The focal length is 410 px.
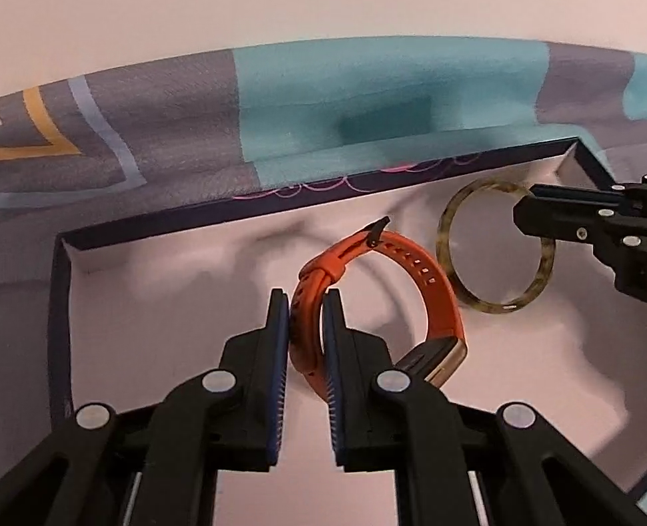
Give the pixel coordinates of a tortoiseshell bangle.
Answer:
(448, 266)

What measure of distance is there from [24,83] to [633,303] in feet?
1.245

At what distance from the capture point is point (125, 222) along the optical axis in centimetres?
15.6

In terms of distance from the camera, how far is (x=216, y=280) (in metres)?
0.176

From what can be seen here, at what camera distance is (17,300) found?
0.153 m

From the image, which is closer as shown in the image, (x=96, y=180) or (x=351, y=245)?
(x=351, y=245)

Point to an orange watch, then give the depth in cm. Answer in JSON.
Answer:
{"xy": [381, 302], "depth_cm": 18.0}

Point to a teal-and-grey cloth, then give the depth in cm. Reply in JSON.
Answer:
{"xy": [365, 101], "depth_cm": 24.4}

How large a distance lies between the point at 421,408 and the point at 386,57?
0.220 m

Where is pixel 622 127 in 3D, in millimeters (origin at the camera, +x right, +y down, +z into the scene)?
(285, -112, 295)

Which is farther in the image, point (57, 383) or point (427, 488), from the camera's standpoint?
point (57, 383)

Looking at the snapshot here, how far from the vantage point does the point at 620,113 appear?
0.351 metres

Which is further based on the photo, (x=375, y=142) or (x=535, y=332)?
(x=375, y=142)

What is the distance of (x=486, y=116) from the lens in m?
0.287

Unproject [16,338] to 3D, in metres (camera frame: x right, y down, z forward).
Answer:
(-0.135, 0.040, 0.144)

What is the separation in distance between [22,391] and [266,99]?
0.652 feet

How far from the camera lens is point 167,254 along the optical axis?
17.2 cm

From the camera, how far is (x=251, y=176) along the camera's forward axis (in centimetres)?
20.2

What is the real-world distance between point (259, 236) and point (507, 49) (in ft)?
0.778

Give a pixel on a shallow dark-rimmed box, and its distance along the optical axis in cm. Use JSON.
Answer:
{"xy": [61, 302], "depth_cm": 13.8}

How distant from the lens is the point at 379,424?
0.251 ft
